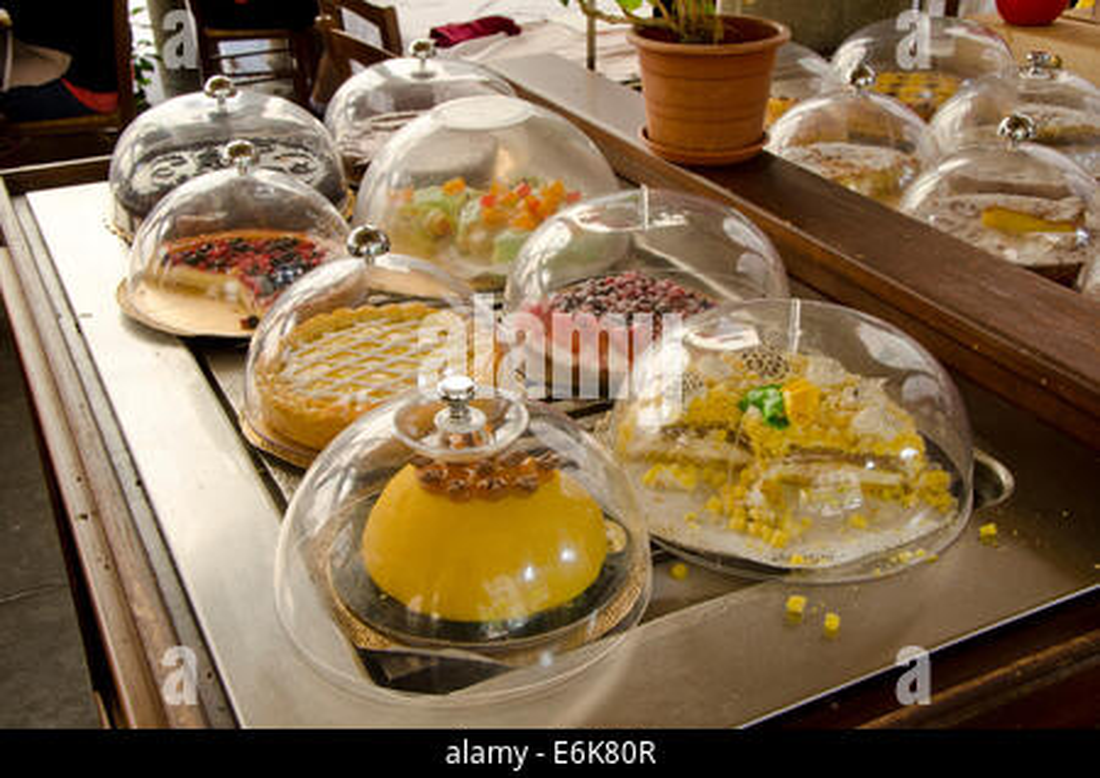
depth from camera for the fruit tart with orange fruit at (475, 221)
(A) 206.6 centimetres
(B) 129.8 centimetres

A

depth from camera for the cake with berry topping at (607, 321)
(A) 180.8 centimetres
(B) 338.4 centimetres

A

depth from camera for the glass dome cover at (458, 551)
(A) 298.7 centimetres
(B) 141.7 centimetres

B

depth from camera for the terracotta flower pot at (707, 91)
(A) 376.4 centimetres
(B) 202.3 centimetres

B

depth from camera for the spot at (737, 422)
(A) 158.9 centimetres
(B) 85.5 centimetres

A

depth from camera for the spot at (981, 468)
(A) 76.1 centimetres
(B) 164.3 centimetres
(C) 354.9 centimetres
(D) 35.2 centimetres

B

